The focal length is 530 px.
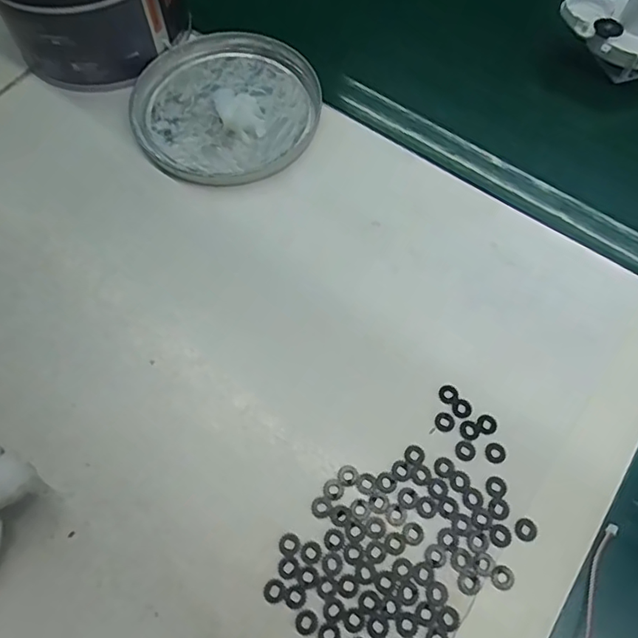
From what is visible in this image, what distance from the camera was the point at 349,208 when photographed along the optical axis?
0.342 metres

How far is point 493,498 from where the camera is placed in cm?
26.9

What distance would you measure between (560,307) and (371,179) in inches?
5.61

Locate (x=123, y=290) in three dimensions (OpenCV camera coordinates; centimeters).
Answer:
(-11.6, -1.7, 31.3)

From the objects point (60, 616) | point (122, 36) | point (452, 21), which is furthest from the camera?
point (452, 21)

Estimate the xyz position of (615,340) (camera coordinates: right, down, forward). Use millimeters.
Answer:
(170, 12, 302)

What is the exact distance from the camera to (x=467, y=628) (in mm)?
245

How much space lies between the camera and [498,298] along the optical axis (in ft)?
1.042

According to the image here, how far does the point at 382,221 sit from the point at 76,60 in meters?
0.237

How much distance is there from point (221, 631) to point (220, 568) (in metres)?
0.026

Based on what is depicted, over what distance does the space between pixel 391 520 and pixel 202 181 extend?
23.5 cm

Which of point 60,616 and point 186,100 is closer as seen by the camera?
point 60,616

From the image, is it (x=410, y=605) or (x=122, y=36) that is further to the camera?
(x=122, y=36)

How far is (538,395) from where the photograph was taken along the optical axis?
0.955ft

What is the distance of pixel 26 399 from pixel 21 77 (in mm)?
250

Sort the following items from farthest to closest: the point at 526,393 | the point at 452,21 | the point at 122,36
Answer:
the point at 452,21
the point at 122,36
the point at 526,393

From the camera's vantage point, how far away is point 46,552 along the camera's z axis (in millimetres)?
255

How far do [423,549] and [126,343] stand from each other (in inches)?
7.61

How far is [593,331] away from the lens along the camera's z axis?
0.306 metres

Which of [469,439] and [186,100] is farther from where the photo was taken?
[186,100]

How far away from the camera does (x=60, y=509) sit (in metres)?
0.266

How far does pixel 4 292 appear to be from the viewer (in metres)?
0.317

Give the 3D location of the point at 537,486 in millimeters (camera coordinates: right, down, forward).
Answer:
(112, 86, 271)
